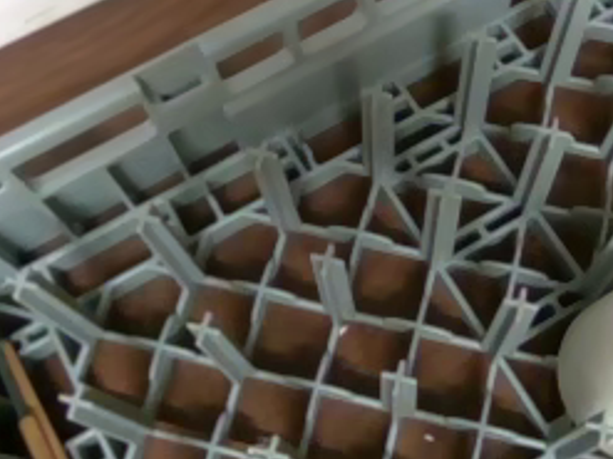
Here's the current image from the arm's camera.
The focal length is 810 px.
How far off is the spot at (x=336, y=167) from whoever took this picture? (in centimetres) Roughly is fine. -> about 41 centimetres
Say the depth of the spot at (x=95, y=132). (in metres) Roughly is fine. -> about 0.38 metres
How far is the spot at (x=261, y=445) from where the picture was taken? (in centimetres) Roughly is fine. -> about 37 centimetres
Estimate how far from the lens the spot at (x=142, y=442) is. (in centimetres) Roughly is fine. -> about 37 centimetres
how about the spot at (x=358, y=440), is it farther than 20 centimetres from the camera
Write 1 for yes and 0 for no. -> 1
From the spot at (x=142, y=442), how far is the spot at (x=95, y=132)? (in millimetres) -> about 144 millimetres
